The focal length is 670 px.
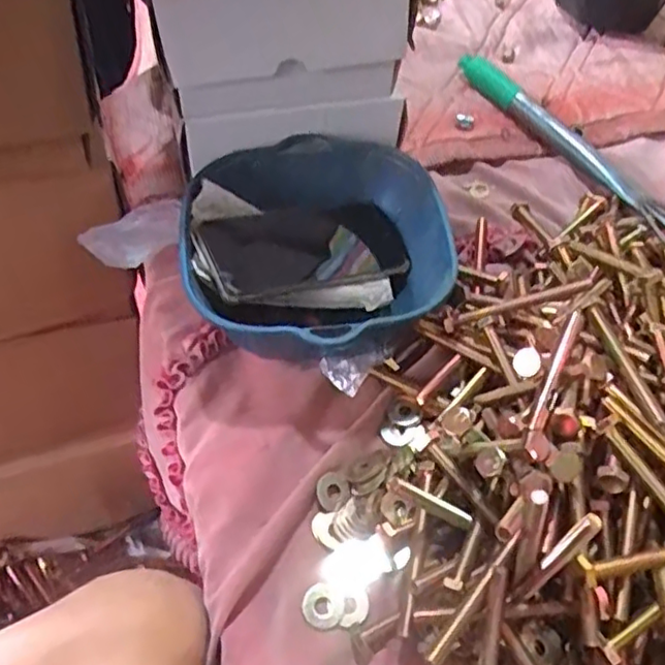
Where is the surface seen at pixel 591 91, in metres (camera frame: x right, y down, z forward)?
(0.280, -0.261, 0.725)

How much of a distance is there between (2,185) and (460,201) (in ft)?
1.215

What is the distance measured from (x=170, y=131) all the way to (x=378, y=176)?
8.07 inches

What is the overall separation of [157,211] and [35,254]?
0.459 feet

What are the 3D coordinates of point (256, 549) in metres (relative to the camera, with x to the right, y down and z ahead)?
(-0.047, 0.135, 0.414)

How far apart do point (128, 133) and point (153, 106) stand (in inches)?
1.31

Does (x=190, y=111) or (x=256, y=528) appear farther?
(x=190, y=111)

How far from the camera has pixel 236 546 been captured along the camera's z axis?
0.418 meters

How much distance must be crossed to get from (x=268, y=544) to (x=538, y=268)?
313 mm

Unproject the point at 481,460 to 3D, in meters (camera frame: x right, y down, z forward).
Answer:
(0.086, 0.074, 0.387)

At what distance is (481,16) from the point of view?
803 millimetres

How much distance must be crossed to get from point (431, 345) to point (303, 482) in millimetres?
153

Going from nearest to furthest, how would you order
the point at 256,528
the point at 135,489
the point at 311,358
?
the point at 256,528, the point at 311,358, the point at 135,489

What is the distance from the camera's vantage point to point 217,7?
0.444 m

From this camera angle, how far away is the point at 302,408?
0.463 metres

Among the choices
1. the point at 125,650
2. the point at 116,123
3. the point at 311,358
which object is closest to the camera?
the point at 125,650

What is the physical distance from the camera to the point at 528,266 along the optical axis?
1.839 feet

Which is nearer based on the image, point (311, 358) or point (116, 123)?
point (311, 358)

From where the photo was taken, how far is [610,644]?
1.137 ft

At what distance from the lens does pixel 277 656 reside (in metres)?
0.388

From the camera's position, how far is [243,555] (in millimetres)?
413

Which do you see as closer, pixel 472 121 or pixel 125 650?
pixel 125 650

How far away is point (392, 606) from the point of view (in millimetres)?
393
